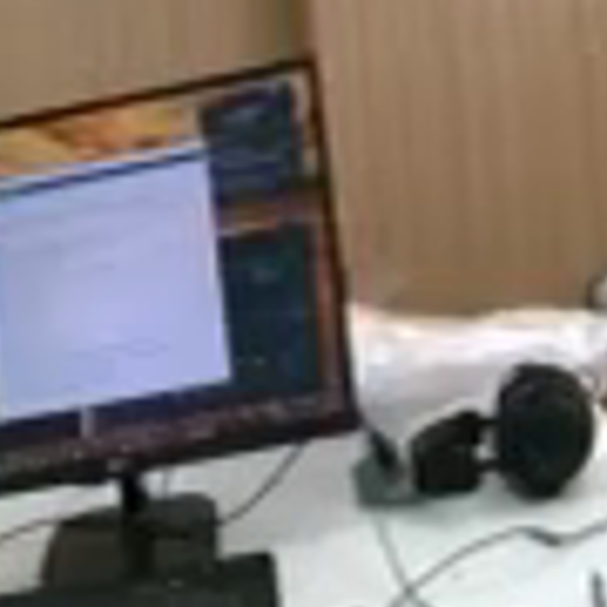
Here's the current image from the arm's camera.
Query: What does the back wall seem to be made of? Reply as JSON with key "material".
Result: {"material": "wood"}
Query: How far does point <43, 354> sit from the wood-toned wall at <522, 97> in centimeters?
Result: ~196 centimeters
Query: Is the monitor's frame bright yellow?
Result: No, it's black.
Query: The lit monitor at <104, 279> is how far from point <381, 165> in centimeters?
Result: ~165 centimeters
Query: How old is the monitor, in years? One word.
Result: Unknown
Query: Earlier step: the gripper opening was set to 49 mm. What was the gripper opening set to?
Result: 49 mm
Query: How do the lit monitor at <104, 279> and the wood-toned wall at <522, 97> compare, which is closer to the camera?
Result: the lit monitor
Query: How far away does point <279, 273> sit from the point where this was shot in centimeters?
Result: ~104 centimeters
